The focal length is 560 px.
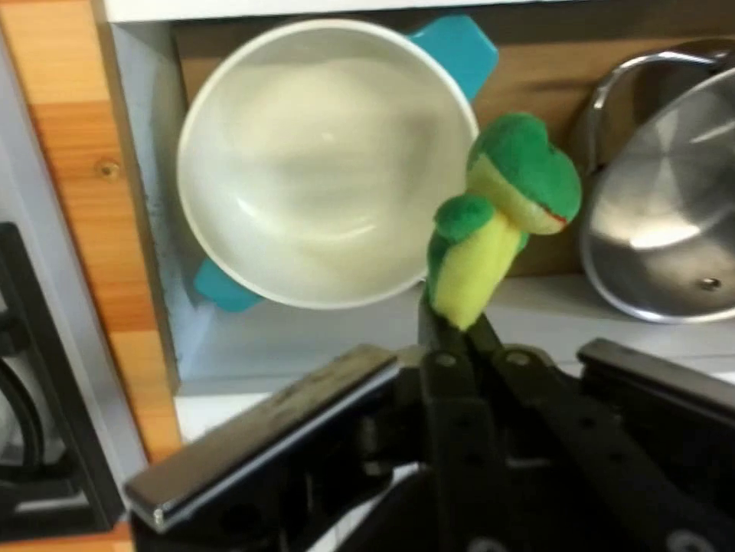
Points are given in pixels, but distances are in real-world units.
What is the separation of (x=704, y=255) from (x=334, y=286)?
18.7 cm

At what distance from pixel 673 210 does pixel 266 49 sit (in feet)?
0.69

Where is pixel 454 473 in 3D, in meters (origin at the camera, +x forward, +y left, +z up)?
(0.083, -0.013, -0.029)

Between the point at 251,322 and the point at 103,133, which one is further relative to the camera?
the point at 251,322

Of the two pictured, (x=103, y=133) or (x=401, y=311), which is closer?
(x=103, y=133)

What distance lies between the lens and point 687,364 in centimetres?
25.7

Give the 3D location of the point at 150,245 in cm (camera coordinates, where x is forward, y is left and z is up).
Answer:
(22.4, 8.7, 1.2)

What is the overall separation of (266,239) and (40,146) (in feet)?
0.32

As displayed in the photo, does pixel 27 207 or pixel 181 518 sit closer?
pixel 181 518

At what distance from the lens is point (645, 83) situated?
0.25 metres

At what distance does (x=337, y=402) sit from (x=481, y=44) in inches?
7.15

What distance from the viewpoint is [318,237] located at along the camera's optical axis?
0.28 m

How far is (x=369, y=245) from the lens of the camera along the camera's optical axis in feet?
0.91

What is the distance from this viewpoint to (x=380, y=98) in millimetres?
248

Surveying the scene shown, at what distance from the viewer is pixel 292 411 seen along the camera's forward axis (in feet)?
0.34

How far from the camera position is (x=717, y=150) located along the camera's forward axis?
0.875 ft

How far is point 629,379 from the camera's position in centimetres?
11.6
